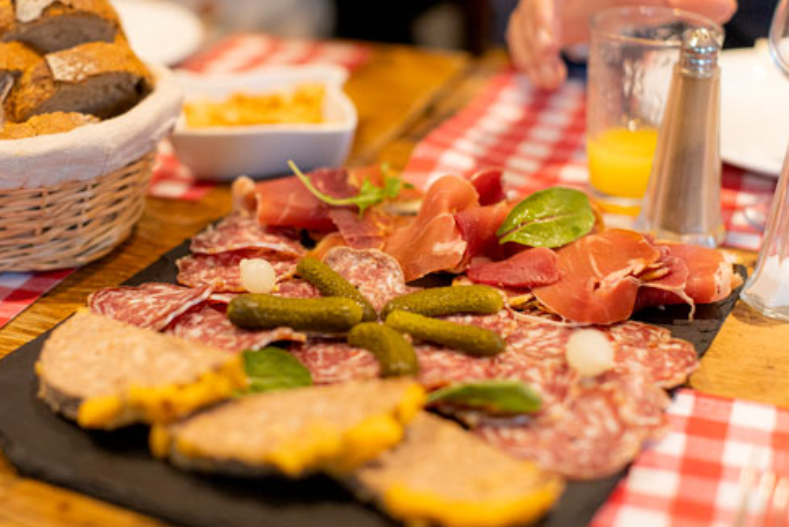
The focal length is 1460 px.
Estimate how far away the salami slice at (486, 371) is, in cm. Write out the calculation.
Endpoints: (418, 356), (574, 383)
Actual size: about 6.7 cm
Size in pixels = sqrt((574 - 418)^2 + (383 - 356)^2) = 158 px
Depth = focal length * actual size / size in pixels = 1460 * 6.7 / 158 = 61.9 cm
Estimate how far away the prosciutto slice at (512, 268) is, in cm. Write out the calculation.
Endpoints: (468, 278), (557, 258)
Actual size: about 4.4 cm
Size in pixels = sqrt((557 - 468)^2 + (278 - 258)^2) = 91 px
Depth = focal length * actual size / size in pixels = 1460 * 4.4 / 91 = 70.6 cm
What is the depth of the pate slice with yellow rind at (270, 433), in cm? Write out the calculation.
Endpoints: (148, 440), (424, 407)
Actual size: about 10.7 cm
Size in pixels = sqrt((424 - 148)^2 + (440 - 407)^2) = 278 px
Depth = focal length * actual size / size in pixels = 1460 * 10.7 / 278 = 56.2 cm
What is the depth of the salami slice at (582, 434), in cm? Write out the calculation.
Endpoints: (503, 449), (666, 392)
Actual size: about 7.0 cm
Size in pixels = sqrt((666 - 503)^2 + (449 - 392)^2) = 173 px
Depth = focal length * actual size / size in pixels = 1460 * 7.0 / 173 = 59.1 cm
